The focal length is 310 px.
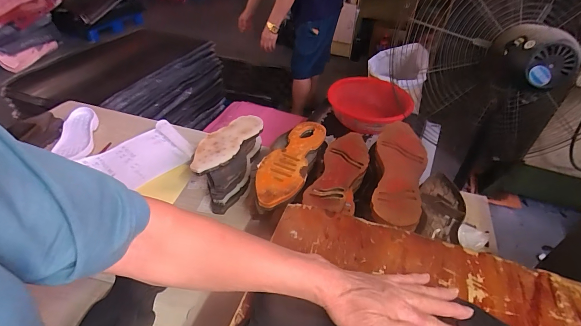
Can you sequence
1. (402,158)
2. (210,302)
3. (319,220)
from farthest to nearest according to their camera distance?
(402,158)
(210,302)
(319,220)

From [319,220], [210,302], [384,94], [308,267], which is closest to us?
[308,267]

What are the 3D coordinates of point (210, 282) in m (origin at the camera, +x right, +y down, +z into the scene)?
(-0.089, 0.133, 0.344)

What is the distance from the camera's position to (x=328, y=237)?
1.519 ft

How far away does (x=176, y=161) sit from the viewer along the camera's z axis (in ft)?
2.88

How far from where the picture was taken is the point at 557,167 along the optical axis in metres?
1.58

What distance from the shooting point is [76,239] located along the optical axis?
0.25 meters

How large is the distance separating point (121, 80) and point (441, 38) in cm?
232.4

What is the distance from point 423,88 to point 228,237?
1.61 meters

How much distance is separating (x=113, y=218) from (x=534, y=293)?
1.653ft

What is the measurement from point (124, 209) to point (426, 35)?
2.79 m

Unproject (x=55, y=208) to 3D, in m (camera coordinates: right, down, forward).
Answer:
(-0.181, 0.035, 0.240)

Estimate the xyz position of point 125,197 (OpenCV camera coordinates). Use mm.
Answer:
(-165, 35, 310)

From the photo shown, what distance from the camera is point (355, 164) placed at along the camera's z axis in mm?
674

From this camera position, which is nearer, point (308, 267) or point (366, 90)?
point (308, 267)

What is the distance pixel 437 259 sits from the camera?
438mm

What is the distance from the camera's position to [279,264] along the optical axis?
352mm

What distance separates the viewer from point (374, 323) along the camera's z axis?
32.0 centimetres

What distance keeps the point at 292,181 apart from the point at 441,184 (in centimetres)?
38.7

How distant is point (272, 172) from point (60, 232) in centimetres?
44.2

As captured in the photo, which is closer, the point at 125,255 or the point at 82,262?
the point at 82,262

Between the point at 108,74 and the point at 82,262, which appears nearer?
the point at 82,262

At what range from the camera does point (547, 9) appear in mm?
805
